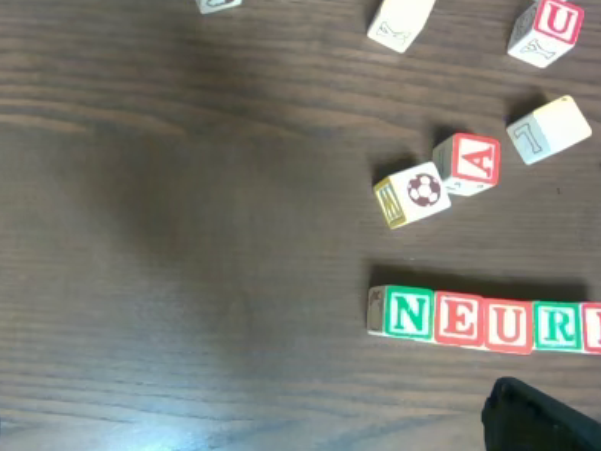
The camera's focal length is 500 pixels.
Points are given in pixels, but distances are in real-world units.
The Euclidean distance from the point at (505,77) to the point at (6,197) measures 349 millimetres.
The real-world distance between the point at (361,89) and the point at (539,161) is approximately 133 millimetres.
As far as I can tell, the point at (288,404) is 303 millimetres from the camera.
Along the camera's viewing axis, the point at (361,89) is 351 millimetres out.
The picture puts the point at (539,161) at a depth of 367 millimetres.
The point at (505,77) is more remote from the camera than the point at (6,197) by 83 millimetres.
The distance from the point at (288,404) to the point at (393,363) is 71 millimetres.
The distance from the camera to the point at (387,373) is 318 millimetres.
